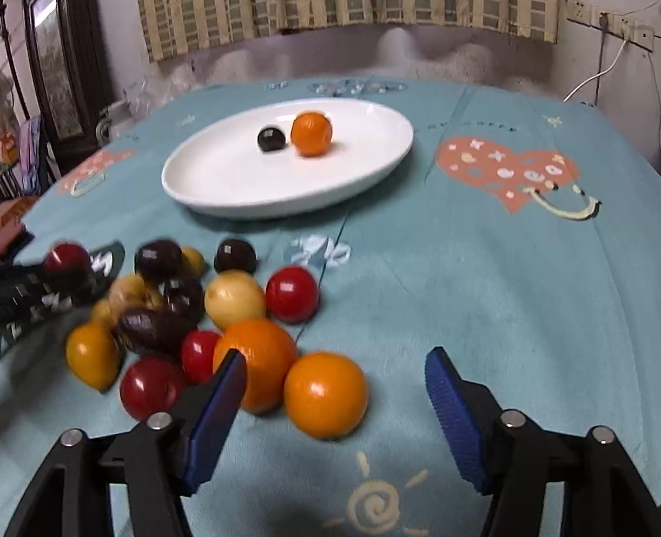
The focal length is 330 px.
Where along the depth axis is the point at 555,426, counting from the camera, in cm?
12.1 centimetres
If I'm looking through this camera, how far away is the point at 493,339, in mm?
162 millimetres
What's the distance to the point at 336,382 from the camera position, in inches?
5.1 inches
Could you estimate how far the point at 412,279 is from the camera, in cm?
20.0 centimetres
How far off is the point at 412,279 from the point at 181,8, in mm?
1279 millimetres
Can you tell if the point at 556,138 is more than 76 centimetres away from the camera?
Nope
